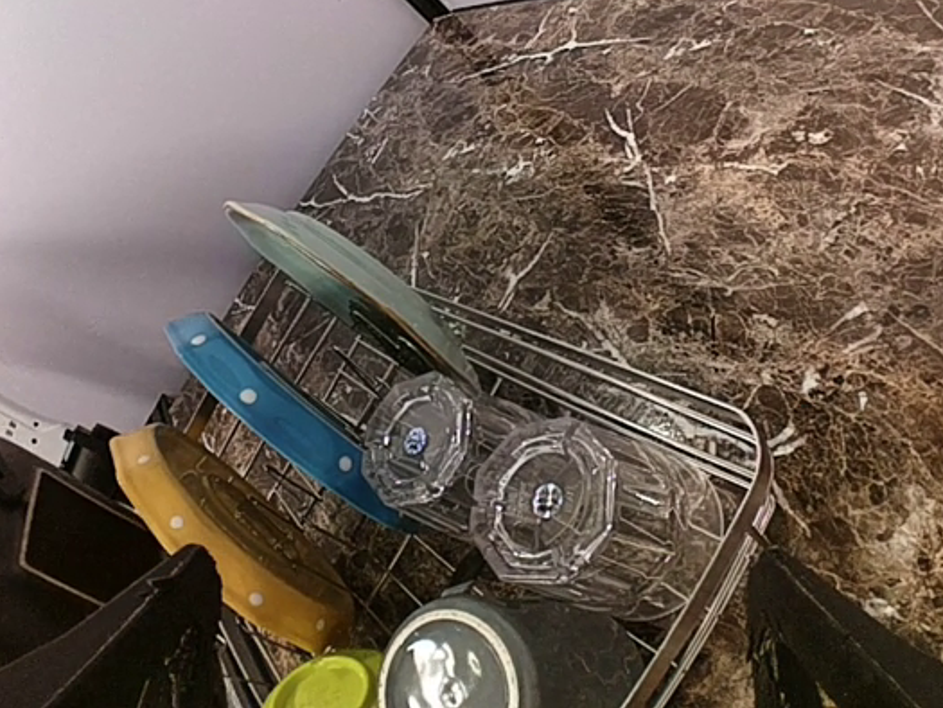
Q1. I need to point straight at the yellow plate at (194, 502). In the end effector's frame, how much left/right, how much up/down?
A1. Go 14.9 centimetres to the left and 13.6 centimetres down.

